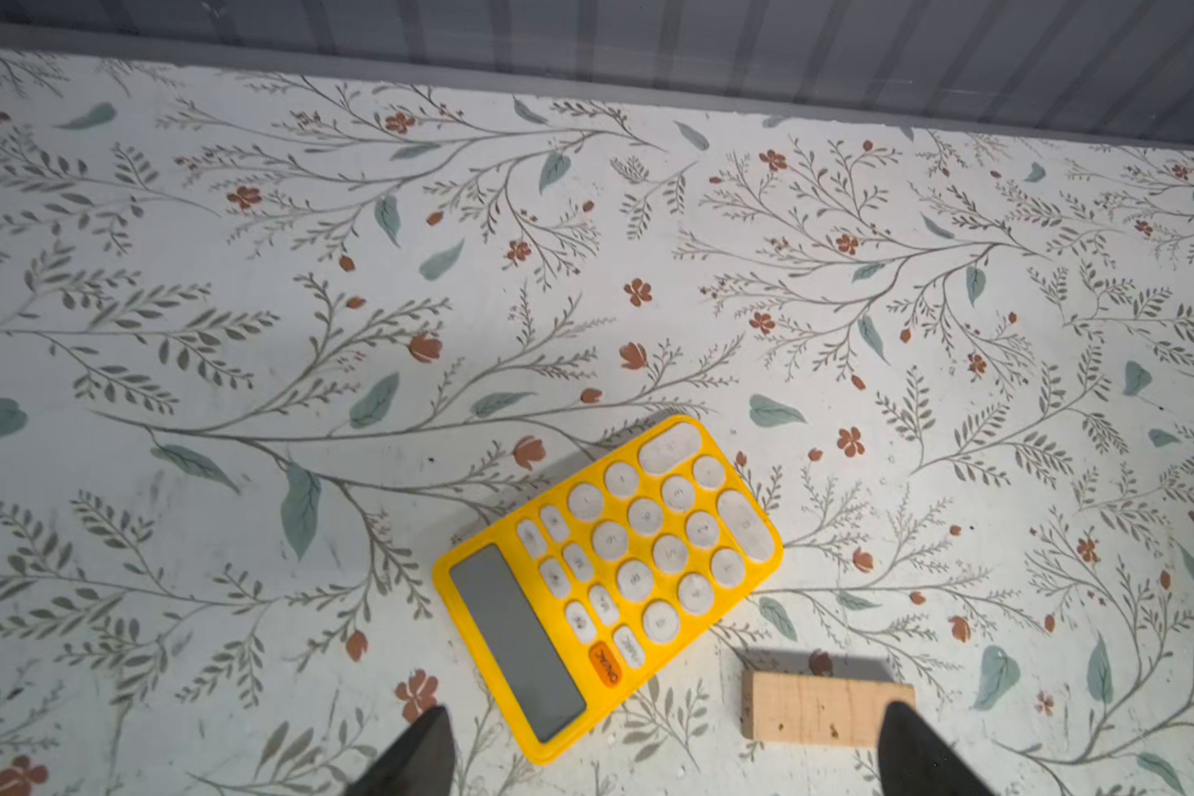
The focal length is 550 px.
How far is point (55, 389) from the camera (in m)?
0.24
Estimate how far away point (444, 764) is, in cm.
9.1
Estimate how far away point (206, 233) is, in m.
0.28
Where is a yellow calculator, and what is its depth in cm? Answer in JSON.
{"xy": [579, 592], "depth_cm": 23.3}
